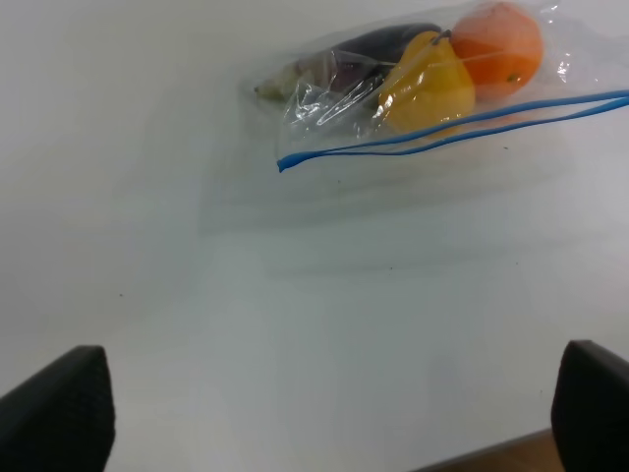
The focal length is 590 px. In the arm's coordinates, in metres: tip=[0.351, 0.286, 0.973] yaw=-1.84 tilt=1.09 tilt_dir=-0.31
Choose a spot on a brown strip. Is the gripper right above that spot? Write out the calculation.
Brown strip: at (492, 453)
Going straight down, the gripper lands: below the picture
Error right in the picture ≈ 0.109 m
Error up in the picture ≈ 0.063 m
Picture right, in the arm's axes = (cos(yaw), sin(yaw)) = (cos(-1.84), sin(-1.84)) = (-0.266, -0.964)
Picture up, in the arm's axes = (-sin(yaw), cos(yaw)) = (0.964, -0.266)
Move = error right × picture right + error up × picture up = 0.109 × (-0.266, -0.964) + 0.063 × (0.964, -0.266) = (0.032, -0.122) m
Target = tip + move = (0.351, 0.286) + (0.032, -0.122) = (0.383, 0.164) m
Distance to move = √(0.032² + (-0.122)²) = 0.126 m
Lined up (within 0.02 m)? 0.126 ≥ 0.02, so no
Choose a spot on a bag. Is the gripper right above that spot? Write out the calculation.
Bag: at (334, 83)
Going straight down, the gripper lands: below the picture
Error right in the picture ≈ 0.026 m
Error up in the picture ≈ 0.375 m
Picture right, in the arm's axes = (cos(yaw), sin(yaw)) = (cos(-1.84), sin(-1.84)) = (-0.266, -0.964)
Picture up, in the arm's axes = (-sin(yaw), cos(yaw)) = (0.964, -0.266)
Move = error right × picture right + error up × picture up = 0.026 × (-0.266, -0.964) + 0.375 × (0.964, -0.266) = (0.355, -0.125) m
Target = tip + move = (0.351, 0.286) + (0.355, -0.125) = (0.706, 0.161) m
Distance to move = √(0.355² + (-0.125)²) = 0.376 m
Lined up (within 0.02 m)? 0.376 ≥ 0.02, so no
